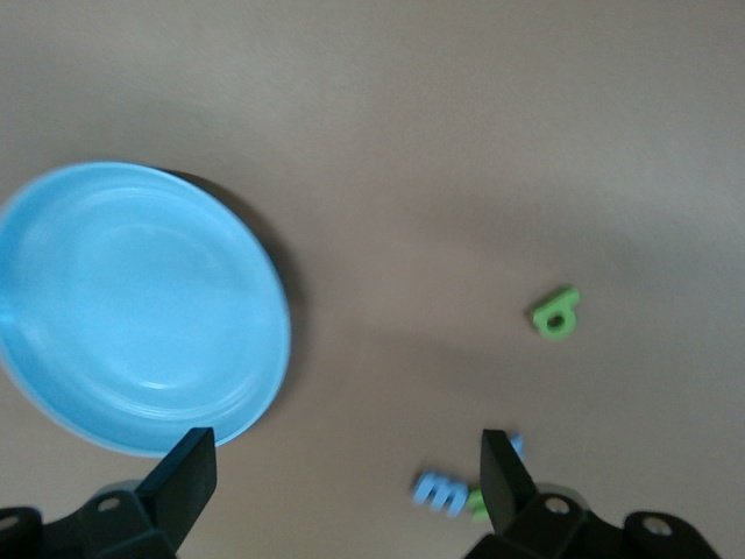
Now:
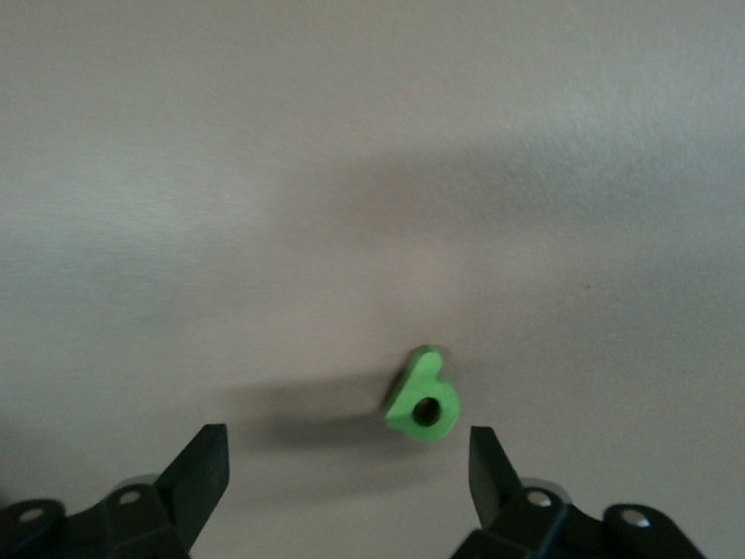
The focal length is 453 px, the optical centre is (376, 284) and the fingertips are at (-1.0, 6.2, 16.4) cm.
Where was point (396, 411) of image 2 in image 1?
[538, 319]
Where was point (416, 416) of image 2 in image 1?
[548, 325]
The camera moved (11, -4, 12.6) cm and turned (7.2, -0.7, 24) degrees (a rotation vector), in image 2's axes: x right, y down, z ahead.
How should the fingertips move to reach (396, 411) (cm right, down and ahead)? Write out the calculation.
Match in image 1: (538, 319)
Lens distortion: small
Without the rotation = (538, 319) rotated by (-7.2, 0.7, -24) degrees = (558, 304)
Shift in x = 558 - 396 = 162 px
Pixels from centre = 558 - 376 = 182 px
Depth = (focal length * move right - pixels from centre * move ahead) / shift = (453 * 11 - 182 * 12.6) / 162 = (4983 - 2293.2) / 162 = 2689.8 / 162 = 16.6 cm
Right of the camera = (x - centre x) * depth / focal length = (396 - 376) * 16.6 / 453 = 0.7 cm
Down from the camera = (y - centre y) * depth / focal length = (411 - 284) * 16.6 / 453 = 4.7 cm
From the fingertips = (right, down, depth) - fingertips = (0.7, 4.7, 16.6) - (-1.0, 6.2, 16.4) = (1.7, -1.5, 0.2) cm
Is that point where the fingertips would close? maybe
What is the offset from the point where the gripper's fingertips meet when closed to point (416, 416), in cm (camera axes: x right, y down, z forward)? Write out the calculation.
Match in image 1: (548, 325)
Lens distortion: small
Without the rotation = (548, 325) rotated by (-7.2, 0.7, -24) degrees = (569, 306)
Shift in x = 569 - 416 = 153 px
Pixels from centre = 569 - 376 = 193 px
Depth = (focal length * move right - pixels from centre * move ahead) / shift = (453 * 11 - 193 * 12.6) / 153 = (4983 - 2431.8) / 153 = 2551.2 / 153 = 16.7 cm
Right of the camera = (x - centre x) * depth / focal length = (416 - 376) * 16.7 / 453 = 1.5 cm
Down from the camera = (y - centre y) * depth / focal length = (416 - 284) * 16.7 / 453 = 4.9 cm
From the fingertips = (right, down, depth) - fingertips = (1.5, 4.9, 16.7) - (-1.0, 6.2, 16.4) = (2.5, -1.3, 0.3) cm
Is that point where the fingertips would close? maybe
